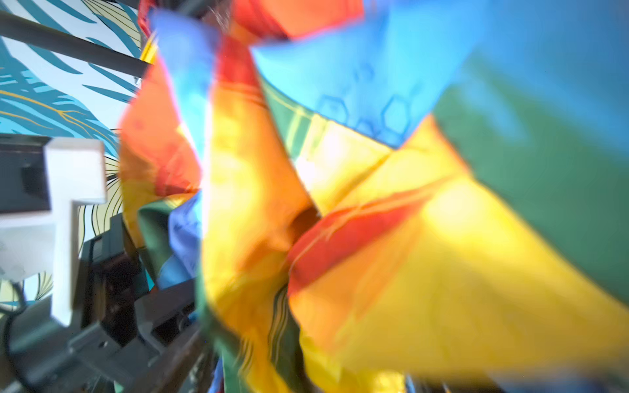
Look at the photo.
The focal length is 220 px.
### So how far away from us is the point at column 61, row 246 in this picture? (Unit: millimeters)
Approximately 116 millimeters.

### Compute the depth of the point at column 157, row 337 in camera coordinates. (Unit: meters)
Approximately 0.111 meters.

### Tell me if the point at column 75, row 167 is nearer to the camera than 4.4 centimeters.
No.

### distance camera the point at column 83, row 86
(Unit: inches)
Approximately 18.8 inches.

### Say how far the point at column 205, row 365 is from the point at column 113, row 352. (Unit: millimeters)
Approximately 77 millimeters.

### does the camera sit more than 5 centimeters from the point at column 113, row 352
Yes.

